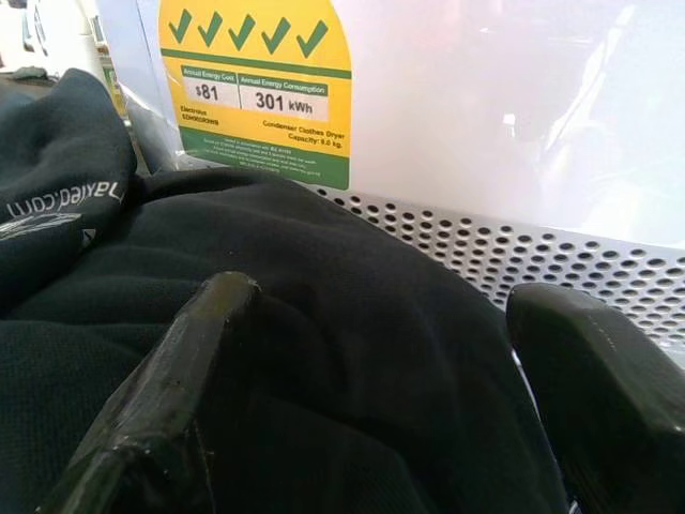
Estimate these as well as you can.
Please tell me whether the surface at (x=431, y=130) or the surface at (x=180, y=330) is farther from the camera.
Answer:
The surface at (x=431, y=130)
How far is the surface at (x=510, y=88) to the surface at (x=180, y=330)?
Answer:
11.2 centimeters
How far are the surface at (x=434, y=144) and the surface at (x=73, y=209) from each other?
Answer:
12.3 centimeters
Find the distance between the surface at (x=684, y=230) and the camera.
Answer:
13.3 centimeters
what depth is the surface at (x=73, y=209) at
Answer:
14.6 centimeters
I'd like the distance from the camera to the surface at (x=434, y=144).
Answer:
14.2 centimeters
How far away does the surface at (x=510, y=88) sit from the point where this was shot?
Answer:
12.6 centimeters
